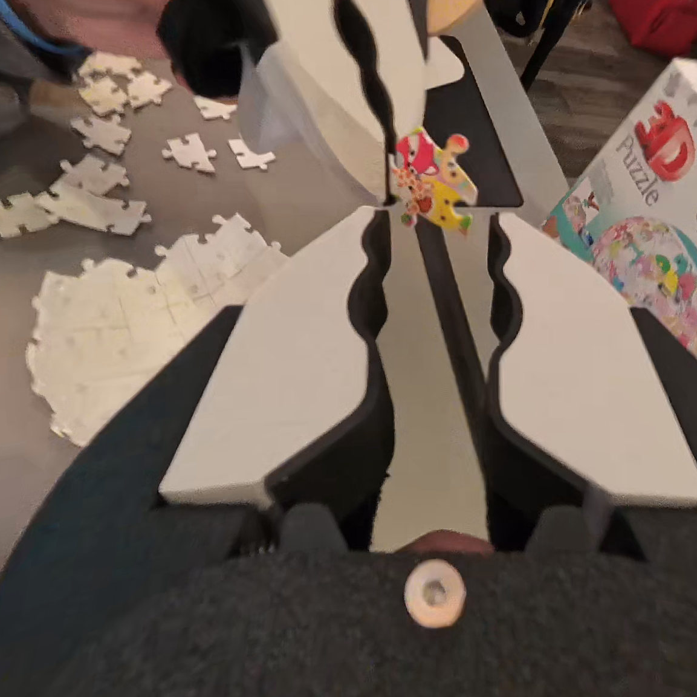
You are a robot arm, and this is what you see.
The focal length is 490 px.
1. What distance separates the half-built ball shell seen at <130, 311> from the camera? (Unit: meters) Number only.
0.306
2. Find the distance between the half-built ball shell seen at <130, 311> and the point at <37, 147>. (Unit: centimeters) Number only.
15.9
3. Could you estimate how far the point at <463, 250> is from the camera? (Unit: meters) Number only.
0.391
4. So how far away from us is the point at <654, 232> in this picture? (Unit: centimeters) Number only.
27.2
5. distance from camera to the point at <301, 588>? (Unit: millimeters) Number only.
57
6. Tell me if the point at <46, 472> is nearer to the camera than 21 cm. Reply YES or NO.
NO.
